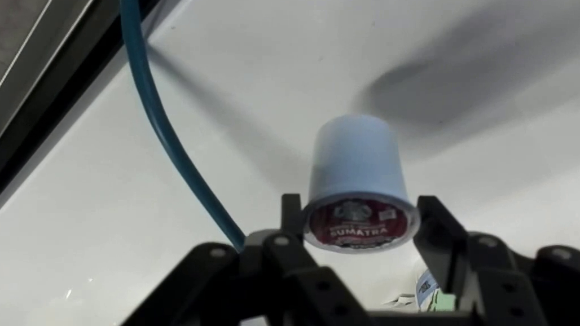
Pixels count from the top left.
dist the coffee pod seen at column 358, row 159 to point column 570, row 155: 0.17m.
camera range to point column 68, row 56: 0.27m.
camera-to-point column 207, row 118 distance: 0.24m.
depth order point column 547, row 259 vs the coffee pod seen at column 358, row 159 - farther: The coffee pod seen at column 358, row 159.
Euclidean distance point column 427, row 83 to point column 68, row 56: 0.23m.
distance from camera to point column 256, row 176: 0.28m.
